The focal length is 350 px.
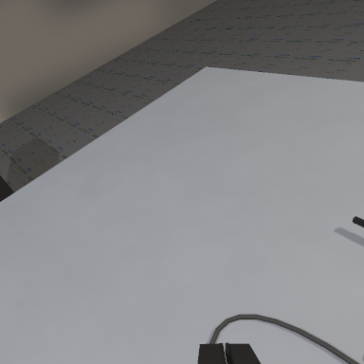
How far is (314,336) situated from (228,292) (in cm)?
7.2

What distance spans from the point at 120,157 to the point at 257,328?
33.5 centimetres

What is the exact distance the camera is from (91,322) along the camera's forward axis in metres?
0.30

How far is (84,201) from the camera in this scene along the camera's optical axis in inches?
17.90

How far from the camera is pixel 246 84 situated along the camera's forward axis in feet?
1.84

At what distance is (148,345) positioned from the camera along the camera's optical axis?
26.7 cm

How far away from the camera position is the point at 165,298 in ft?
0.97

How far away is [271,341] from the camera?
9.37 inches

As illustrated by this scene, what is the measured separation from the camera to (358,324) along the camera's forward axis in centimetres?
22.7

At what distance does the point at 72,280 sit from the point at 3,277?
0.10m

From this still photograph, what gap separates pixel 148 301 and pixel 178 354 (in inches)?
2.24

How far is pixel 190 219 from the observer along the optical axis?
36.0 centimetres

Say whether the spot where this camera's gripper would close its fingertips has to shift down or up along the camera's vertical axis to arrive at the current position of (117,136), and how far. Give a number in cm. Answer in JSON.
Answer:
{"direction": "up", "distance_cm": 13.3}

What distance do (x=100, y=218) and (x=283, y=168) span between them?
216mm

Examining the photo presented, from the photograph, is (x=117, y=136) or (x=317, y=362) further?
(x=117, y=136)

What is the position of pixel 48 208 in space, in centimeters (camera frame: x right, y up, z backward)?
(-17.6, -3.6, -47.0)

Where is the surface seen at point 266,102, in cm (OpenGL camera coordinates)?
(12.0, 11.2, -49.5)

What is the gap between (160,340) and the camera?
267mm

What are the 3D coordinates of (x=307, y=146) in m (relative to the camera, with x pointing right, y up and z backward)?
(0.139, 0.040, -0.389)

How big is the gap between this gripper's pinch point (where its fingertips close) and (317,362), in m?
0.13

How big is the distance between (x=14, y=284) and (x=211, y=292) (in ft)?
0.72
